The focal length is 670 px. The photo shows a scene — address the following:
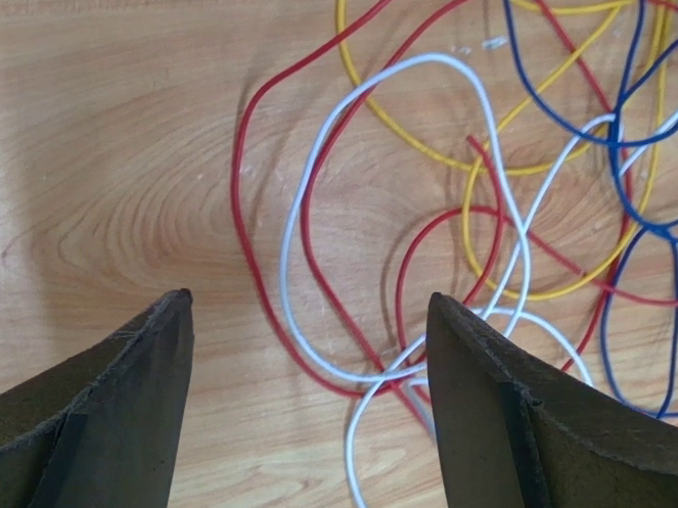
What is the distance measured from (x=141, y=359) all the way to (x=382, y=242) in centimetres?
11.5

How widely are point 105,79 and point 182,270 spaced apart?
5.6 centimetres

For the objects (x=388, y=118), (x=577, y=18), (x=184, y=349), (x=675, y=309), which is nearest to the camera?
(x=184, y=349)

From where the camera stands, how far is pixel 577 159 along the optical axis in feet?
0.756

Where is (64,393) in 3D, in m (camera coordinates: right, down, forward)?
(-0.037, 0.019, 0.088)

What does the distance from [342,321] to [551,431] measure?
0.131m

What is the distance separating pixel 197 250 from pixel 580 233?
5.26 inches

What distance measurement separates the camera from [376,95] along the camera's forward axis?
0.200 m

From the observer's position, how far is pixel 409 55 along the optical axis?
202mm

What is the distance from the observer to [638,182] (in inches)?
9.51

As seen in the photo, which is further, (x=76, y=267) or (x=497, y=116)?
(x=497, y=116)

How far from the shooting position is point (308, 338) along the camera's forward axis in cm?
20.4

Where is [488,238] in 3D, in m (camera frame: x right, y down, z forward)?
(0.049, -0.005, 0.222)

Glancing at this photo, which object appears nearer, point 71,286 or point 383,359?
point 71,286

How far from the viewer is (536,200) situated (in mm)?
226

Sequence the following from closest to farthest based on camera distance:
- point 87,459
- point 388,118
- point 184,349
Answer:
point 87,459
point 184,349
point 388,118

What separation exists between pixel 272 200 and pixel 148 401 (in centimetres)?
9.4

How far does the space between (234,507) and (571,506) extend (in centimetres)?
15.5

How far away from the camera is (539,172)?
8.87 inches

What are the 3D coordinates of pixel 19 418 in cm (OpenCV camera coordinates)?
(-3.8, 2.0, 7.8)

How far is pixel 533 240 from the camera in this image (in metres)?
0.229

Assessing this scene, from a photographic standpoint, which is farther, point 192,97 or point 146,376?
point 192,97

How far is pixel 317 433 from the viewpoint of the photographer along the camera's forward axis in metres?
0.211
